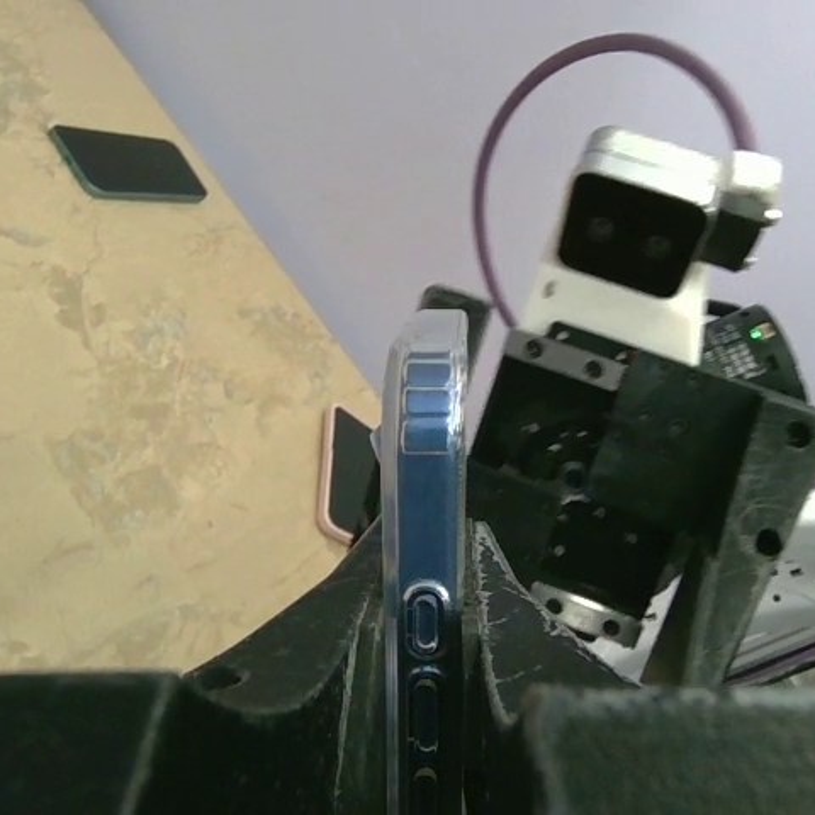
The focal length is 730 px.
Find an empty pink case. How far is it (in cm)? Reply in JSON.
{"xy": [337, 476], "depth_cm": 67.2}
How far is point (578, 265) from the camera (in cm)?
23.1
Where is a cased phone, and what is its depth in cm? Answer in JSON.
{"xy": [427, 493], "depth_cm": 9.7}
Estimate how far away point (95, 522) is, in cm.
45.9
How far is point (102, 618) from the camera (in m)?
0.429
